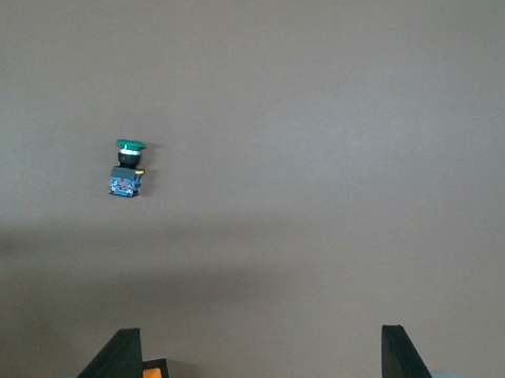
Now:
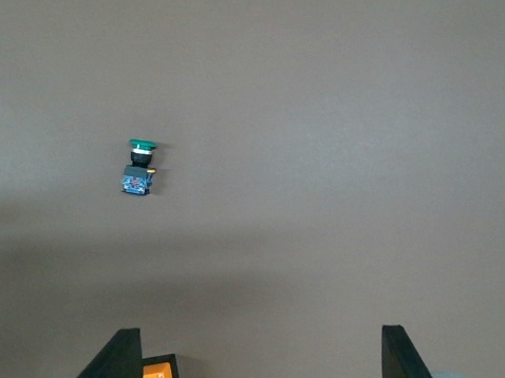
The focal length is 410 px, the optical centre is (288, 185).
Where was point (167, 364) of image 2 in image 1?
[157, 370]
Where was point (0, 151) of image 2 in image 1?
out of view
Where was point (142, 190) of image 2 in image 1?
[130, 192]
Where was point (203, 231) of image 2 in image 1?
[193, 234]
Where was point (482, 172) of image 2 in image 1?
[480, 173]
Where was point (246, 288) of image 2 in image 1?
[238, 292]
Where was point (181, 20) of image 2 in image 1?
[169, 15]
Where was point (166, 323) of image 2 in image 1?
[156, 327]
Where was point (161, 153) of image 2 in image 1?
[149, 154]
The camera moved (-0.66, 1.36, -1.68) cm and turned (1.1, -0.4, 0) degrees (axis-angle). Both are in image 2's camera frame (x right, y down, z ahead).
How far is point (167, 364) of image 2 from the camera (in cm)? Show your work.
In image 1: (157, 370)
Lens distortion: small
With the camera's turn undone = (157, 370) rotated by (-1.1, 0.4, 0) degrees = (159, 379)
Shift in y = 379 - 364 = 15 px
Pixels from centre = 379 - 185 = 194 px
Depth = (focal length × move down - pixels from centre × move ahead) / shift = (410 × 1.36 - 194 × (-1.68)) / 15 = (557.6 - (-325.92)) / 15 = 883.52 / 15 = 58.9 cm
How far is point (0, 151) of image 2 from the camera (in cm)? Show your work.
In image 1: out of view, so can't triangulate
Depth by eye ≈ 60.9 cm
